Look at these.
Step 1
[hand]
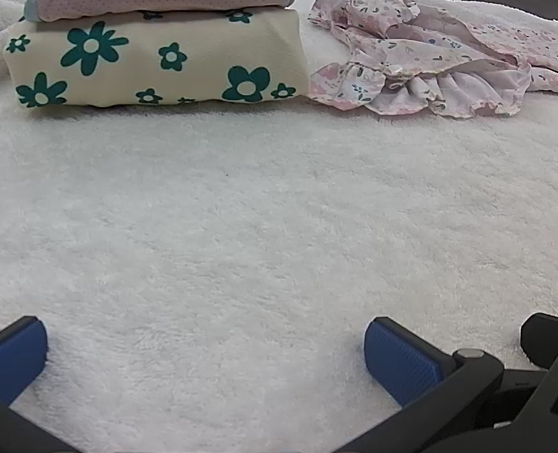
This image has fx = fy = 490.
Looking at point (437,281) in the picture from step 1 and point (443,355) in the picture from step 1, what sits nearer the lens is point (443,355) in the picture from step 1.
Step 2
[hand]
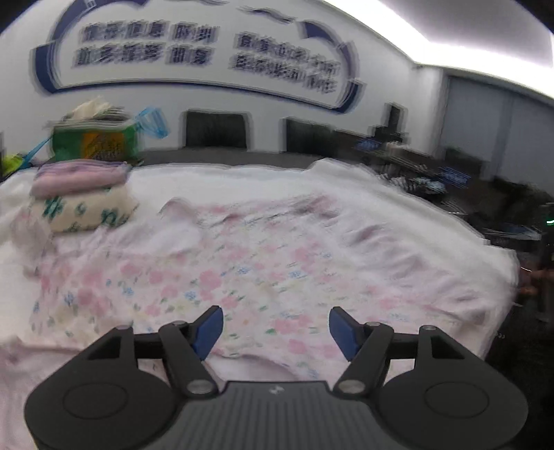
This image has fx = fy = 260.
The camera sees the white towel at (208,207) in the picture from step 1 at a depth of 7.7 in.
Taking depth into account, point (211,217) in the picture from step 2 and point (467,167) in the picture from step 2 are 105.1 in apart.
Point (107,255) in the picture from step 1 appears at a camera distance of 6.7 in.
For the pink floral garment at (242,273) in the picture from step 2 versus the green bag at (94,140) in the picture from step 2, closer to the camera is the pink floral garment.
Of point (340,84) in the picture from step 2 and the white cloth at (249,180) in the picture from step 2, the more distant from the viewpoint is point (340,84) in the picture from step 2.
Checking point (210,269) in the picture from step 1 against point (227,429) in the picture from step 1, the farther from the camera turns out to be point (210,269) in the picture from step 1.
